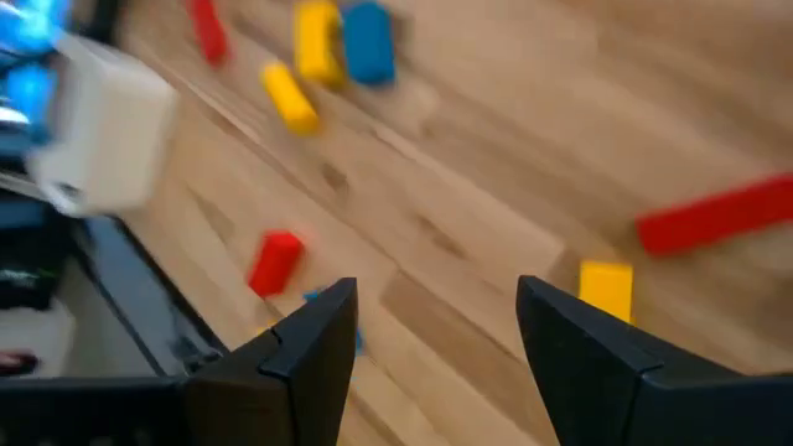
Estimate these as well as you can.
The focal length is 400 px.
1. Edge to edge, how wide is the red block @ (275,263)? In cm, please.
~4.0 centimetres.
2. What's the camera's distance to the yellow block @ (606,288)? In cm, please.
~24.9 centimetres.
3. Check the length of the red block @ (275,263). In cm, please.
~6.9 centimetres.
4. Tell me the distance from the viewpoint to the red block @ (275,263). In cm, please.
~38.1 centimetres.
